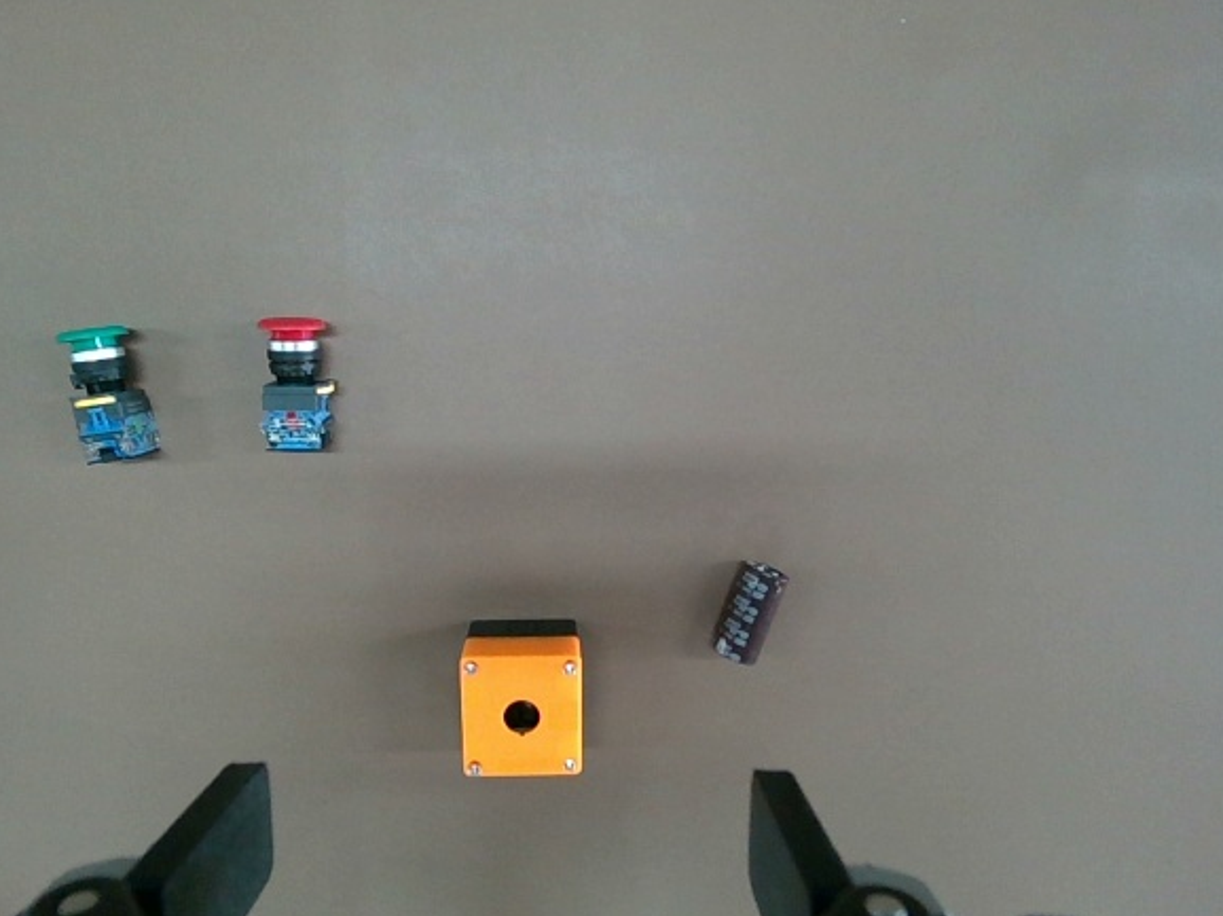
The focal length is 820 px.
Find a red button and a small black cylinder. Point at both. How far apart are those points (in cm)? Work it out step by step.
Red button: pixel (295, 386), depth ≈ 48.3 cm
Small black cylinder: pixel (752, 612), depth ≈ 52.3 cm
Offset across the image ≈ 31.1 cm
Depth offset = 52.3 - 48.3 = 4.0 cm
Distance = √(offset across the image² + depth offset²) = √(31.1² + 4.0²) = 31.4 cm
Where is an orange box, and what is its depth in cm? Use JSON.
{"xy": [521, 703], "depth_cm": 50.6}
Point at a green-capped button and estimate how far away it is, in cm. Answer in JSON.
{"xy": [104, 394], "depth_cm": 47.1}
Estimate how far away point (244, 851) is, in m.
0.139
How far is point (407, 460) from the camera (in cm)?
52.1
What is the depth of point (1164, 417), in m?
0.531
